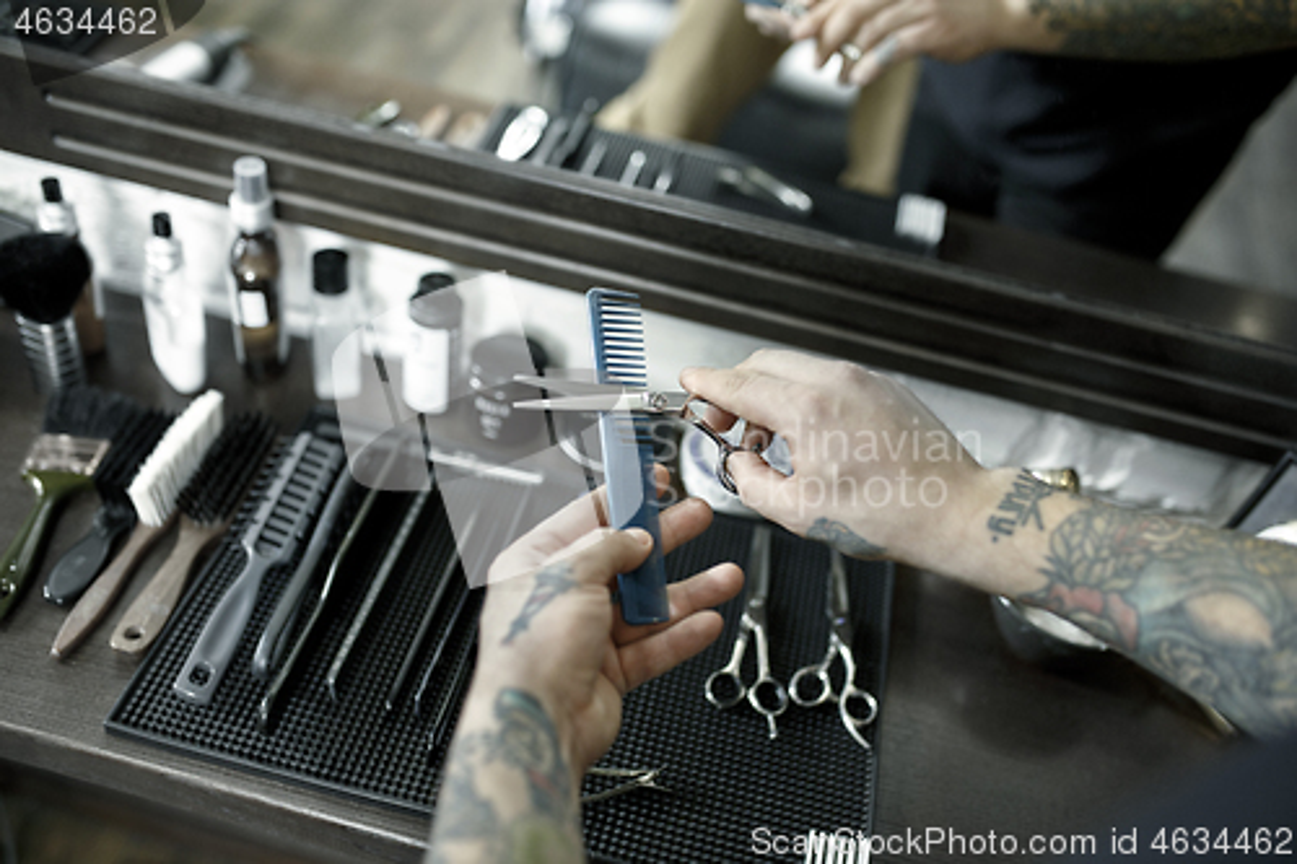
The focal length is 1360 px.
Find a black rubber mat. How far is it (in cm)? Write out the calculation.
Location: (652, 732)
Edge pixels: (138, 678), (870, 732)
Span in the image = √((870 − 138)² + (732 − 678)²) = 734 px
Physical span ≈ 39.8 cm
Depth = focal length × physical span / span in the image = 1360 × 39.8 / 734 = 73.7 cm
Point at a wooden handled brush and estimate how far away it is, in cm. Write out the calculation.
Location: (149, 509)
Edge pixels: (63, 657), (216, 393)
Span in the image = √((216 − 63)² + (657 − 393)²) = 305 px
Physical span ≈ 17.9 cm
Depth = focal length × physical span / span in the image = 1360 × 17.9 / 305 = 79.8 cm
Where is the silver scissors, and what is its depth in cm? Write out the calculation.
Location: (642, 408)
Edge pixels: (514, 377), (763, 447)
Span in the image = √((763 − 514)² + (447 − 377)²) = 259 px
Physical span ≈ 13.8 cm
Depth = focal length × physical span / span in the image = 1360 × 13.8 / 259 = 72.5 cm
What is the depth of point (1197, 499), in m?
0.939
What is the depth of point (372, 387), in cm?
91.8
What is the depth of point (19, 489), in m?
0.815
